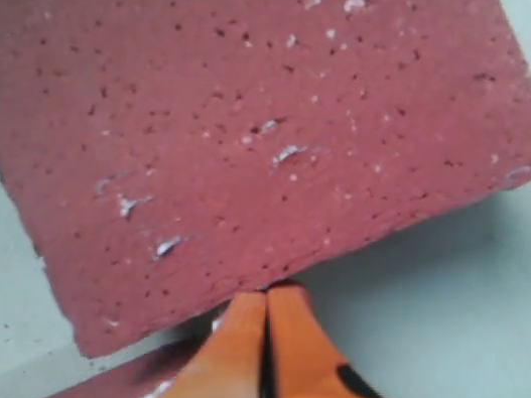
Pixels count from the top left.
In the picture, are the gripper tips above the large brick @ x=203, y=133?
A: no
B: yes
A
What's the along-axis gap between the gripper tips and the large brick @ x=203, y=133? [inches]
0.3 inches
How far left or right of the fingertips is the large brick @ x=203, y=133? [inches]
left: 0.6 inches
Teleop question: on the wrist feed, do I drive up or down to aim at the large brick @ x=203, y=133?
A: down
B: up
B
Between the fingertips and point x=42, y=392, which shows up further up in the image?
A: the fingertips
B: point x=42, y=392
A
